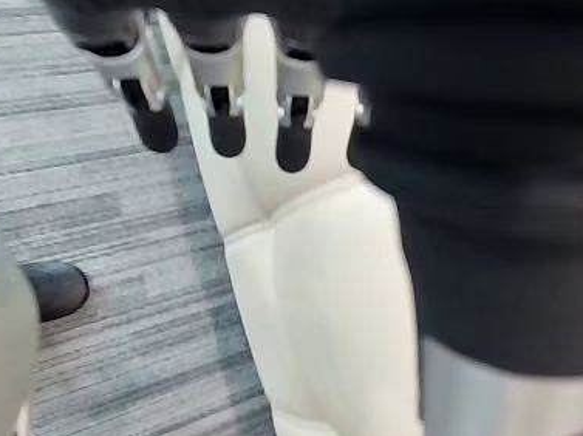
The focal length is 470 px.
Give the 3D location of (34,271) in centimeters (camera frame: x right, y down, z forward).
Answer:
(-29.7, 6.2, 53.7)

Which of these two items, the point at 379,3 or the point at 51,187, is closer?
the point at 379,3

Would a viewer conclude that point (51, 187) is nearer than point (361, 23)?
No

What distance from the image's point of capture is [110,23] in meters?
0.097

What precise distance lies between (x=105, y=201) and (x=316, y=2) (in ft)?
1.914

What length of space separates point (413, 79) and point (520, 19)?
12 millimetres

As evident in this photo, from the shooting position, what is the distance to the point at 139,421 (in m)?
0.570

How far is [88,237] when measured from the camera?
581 mm

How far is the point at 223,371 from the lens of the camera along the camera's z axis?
0.610 metres

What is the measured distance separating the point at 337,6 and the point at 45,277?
1.850 feet

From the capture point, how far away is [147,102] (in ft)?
0.512

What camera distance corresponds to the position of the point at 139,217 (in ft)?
1.991

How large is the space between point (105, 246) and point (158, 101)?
1.552 ft

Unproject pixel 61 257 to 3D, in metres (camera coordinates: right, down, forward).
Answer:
(-0.281, 0.049, 0.566)

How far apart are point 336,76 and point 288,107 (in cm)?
10.8

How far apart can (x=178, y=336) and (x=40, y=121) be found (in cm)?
31.9

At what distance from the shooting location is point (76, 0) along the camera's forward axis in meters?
0.081

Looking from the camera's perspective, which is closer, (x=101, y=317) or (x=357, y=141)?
(x=357, y=141)

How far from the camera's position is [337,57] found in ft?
0.205

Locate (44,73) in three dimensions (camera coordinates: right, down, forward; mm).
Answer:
(-312, -181, 602)

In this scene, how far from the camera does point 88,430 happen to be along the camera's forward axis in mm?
550
